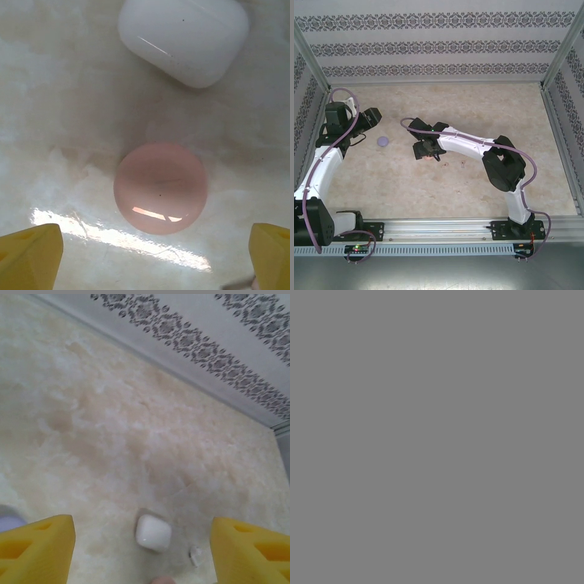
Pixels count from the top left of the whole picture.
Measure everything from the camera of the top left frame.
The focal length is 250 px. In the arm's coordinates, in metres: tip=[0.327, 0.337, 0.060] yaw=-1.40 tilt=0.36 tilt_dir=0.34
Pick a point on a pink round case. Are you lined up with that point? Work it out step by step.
Pink round case: at (161, 195)
Going straight down, the gripper lands at: (159, 208)
Error right in the image ≈ 0.001 m
Error up in the image ≈ 0.006 m
Image right, in the arm's axes = (cos(yaw), sin(yaw)) = (cos(-1.40), sin(-1.40)) = (0.170, -0.985)
Image up, in the arm's axes = (-sin(yaw), cos(yaw)) = (0.985, 0.170)
Move = error right × image right + error up × image up = 0.001 × (0.170, -0.985) + 0.006 × (0.985, 0.170) = (0.006, 0.000) m
Goal = tip + move = (0.327, 0.337) + (0.006, 0.000) = (0.333, 0.337) m
Distance to move = √(0.006² + 0.000²) = 0.006 m
Lined up (within 0.02 m)? 0.006 < 0.02, so yes
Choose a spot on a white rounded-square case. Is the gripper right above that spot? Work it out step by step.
White rounded-square case: at (184, 33)
Going straight down, the gripper lands at: (159, 208)
Error right in the image ≈ 0.012 m
Error up in the image ≈ 0.083 m
Image right, in the arm's axes = (cos(yaw), sin(yaw)) = (cos(-1.40), sin(-1.40)) = (0.170, -0.985)
Image up, in the arm's axes = (-sin(yaw), cos(yaw)) = (0.985, 0.170)
Move = error right × image right + error up × image up = 0.012 × (0.170, -0.985) + 0.083 × (0.985, 0.170) = (0.084, 0.002) m
Goal = tip + move = (0.327, 0.337) + (0.084, 0.002) = (0.411, 0.339) m
Distance to move = √(0.084² + 0.002²) = 0.084 m
Lined up (within 0.02 m)? 0.084 ≥ 0.02, so no
